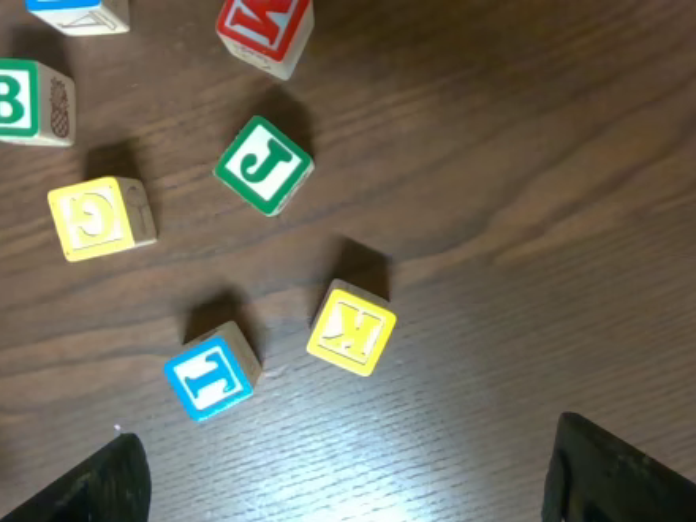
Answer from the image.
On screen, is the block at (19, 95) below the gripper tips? no
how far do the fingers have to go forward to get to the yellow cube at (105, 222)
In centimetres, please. approx. 13.0 centimetres
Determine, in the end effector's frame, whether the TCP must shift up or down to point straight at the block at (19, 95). up
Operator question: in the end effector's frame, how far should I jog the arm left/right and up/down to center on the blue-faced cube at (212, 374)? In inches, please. left by 2.1 inches / down by 2.2 inches
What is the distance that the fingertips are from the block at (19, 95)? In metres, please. approx. 0.200 metres
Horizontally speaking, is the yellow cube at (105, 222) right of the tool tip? no
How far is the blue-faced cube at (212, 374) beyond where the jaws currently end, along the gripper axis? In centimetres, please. approx. 11.2 centimetres
